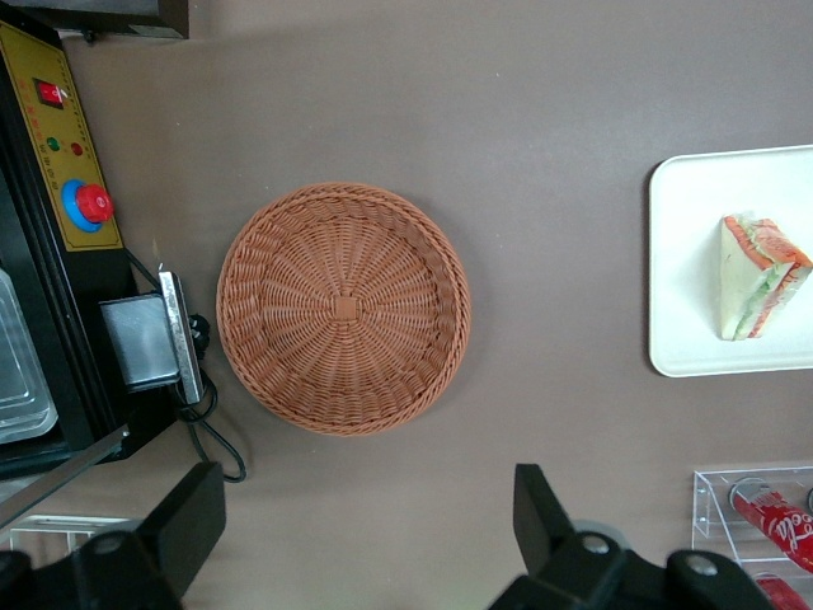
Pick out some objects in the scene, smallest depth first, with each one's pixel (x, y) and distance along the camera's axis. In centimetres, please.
- sandwich wedge: [761, 270], 50.1 cm
- black yellow machine: [85, 356], 50.6 cm
- clear plastic container: [27, 406], 53.7 cm
- red soda can: [788, 526], 54.5 cm
- white square plate: [690, 196], 57.4 cm
- round wicker basket: [343, 309], 59.8 cm
- clear plastic bin: [717, 526], 64.4 cm
- clear plastic bin: [46, 539], 68.7 cm

